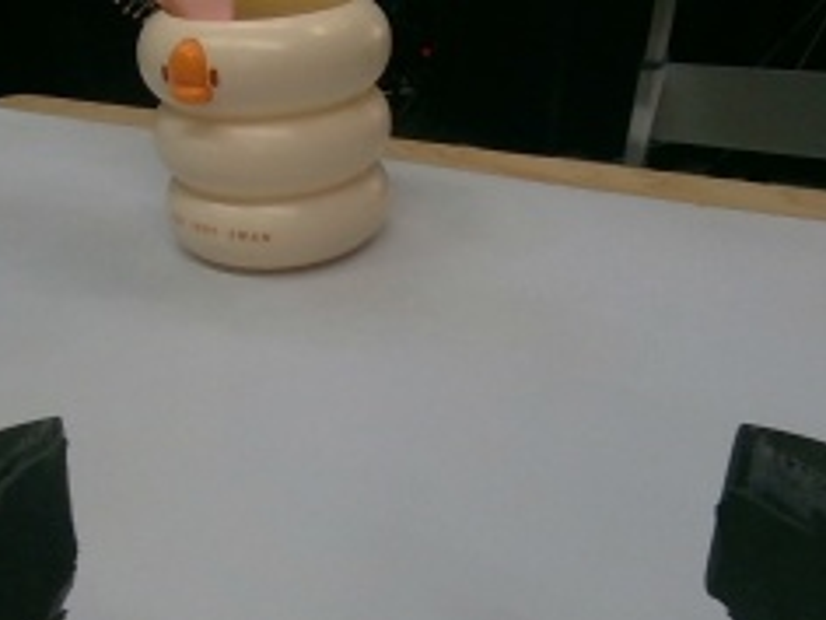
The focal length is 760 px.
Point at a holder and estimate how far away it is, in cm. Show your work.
Location: (267, 145)
Opposite edges: (155, 136), (390, 136)
Size in the image = 390 − 155 = 235 px
Actual size ≈ 9.7 cm
Distance = focal length × actual size ÷ size in the image = 760 × 9.7 ÷ 235 = 31.4 cm
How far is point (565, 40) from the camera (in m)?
1.51
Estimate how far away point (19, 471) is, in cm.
7.8
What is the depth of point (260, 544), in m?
0.20
